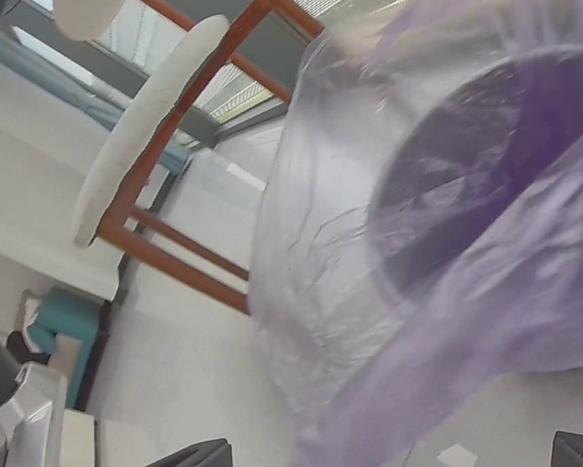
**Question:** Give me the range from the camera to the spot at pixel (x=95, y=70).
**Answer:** 2130 millimetres, roughly.

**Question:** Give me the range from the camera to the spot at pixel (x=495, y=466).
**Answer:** 278 millimetres, roughly.

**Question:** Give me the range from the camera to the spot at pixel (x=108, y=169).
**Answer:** 393 millimetres, roughly.

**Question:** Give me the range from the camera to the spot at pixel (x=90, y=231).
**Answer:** 407 millimetres, roughly.

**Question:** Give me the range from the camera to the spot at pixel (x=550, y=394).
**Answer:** 267 millimetres, roughly.

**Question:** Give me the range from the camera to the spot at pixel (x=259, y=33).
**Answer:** 996 millimetres, roughly.

